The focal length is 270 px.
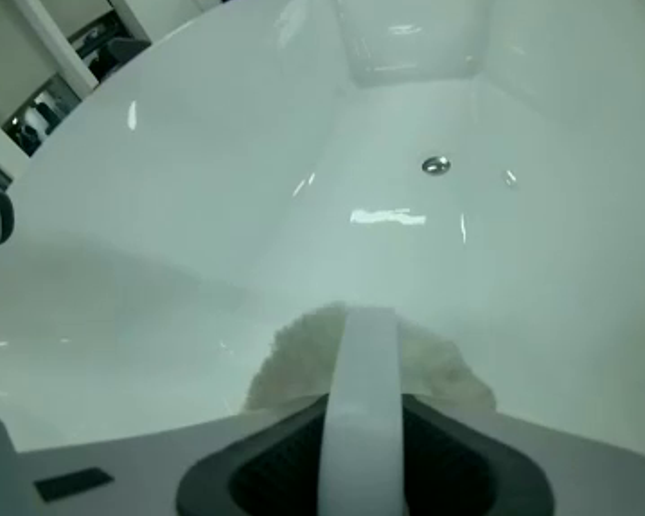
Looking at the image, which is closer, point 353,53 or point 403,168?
point 403,168

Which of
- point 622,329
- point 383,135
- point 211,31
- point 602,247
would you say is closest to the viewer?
point 622,329

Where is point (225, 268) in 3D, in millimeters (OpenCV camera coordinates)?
(-203, 22, 570)

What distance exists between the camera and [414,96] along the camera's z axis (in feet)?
2.527

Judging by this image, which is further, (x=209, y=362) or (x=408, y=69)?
(x=408, y=69)

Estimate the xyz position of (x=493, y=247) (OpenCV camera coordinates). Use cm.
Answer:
(29.6, -2.0, 41.6)

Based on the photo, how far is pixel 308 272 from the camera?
1.813 ft

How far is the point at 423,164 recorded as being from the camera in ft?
1.951

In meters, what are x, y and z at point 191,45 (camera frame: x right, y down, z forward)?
(-0.289, -0.435, 0.476)

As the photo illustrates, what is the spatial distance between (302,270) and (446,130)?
0.516 metres

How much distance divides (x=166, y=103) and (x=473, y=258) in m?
0.635

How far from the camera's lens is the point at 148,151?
45.0 cm

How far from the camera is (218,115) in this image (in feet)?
1.848

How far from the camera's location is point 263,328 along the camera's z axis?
0.516 metres

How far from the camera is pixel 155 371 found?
0.444m

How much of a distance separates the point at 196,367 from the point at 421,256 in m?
0.458

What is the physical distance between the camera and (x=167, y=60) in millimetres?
443

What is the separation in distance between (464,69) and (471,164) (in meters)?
0.469

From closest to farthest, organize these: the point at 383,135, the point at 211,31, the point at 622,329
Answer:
the point at 622,329
the point at 211,31
the point at 383,135

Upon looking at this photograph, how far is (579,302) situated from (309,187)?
0.635 meters

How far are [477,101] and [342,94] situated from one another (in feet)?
1.614

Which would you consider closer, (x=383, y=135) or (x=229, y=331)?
(x=229, y=331)

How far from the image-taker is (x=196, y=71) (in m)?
0.500
